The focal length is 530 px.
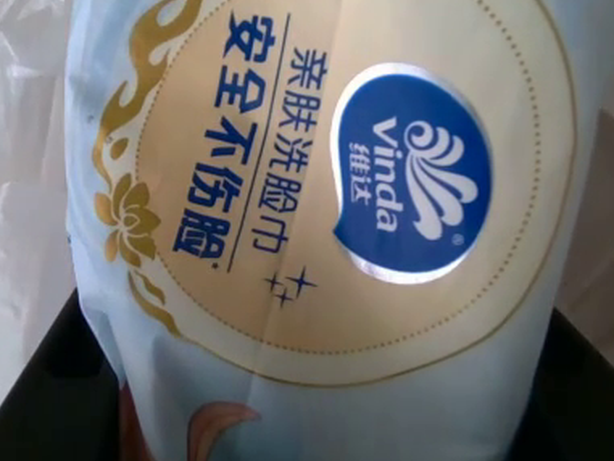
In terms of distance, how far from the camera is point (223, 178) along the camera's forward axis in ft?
0.226

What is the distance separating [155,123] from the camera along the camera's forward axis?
6.9cm

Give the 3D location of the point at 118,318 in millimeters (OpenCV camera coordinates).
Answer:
(-27, 12, 71)

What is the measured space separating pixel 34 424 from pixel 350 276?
48mm

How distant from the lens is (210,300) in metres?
0.069

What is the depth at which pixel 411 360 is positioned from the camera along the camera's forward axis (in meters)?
0.071

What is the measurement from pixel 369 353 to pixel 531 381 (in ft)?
0.082

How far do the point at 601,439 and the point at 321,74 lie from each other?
0.061m

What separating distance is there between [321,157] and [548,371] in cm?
4.9

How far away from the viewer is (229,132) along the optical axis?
0.225ft

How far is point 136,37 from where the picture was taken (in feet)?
0.227

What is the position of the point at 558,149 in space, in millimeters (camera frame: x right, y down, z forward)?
(31, -10, 70)

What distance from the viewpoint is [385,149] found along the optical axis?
0.068 m

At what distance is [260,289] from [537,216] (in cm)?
3.7

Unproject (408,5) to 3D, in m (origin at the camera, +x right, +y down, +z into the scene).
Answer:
(0.012, -0.027, 0.066)

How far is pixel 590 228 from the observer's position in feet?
0.717

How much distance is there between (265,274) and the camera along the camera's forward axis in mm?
69
